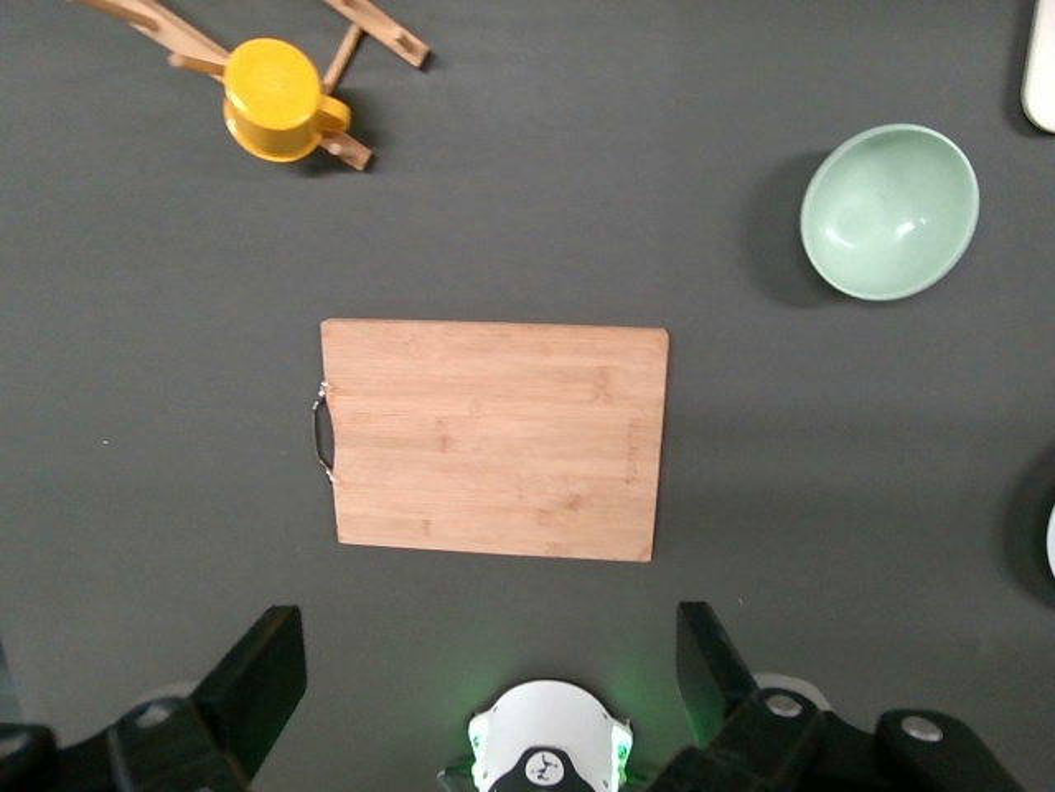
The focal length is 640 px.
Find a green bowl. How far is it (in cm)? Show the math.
Position in the image: (892, 198)
Edges: (832, 153), (948, 270)
Size in pixels = sqrt((948 - 832)**2 + (270 - 153)**2) = 165 px
True size ~ 13.6 cm
Depth = focal length * true size / size in pixels = 640 * 13.6 / 165 = 52.8 cm
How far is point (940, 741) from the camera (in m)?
0.093
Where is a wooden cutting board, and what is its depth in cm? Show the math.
Position in the image: (488, 438)
Edges: (333, 432), (660, 445)
Size in pixels = sqrt((660 - 333)**2 + (445 - 432)**2) = 327 px
True size ~ 32.8 cm
Depth = focal length * true size / size in pixels = 640 * 32.8 / 327 = 64.2 cm
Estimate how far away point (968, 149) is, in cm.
53.8
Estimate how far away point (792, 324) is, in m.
0.590
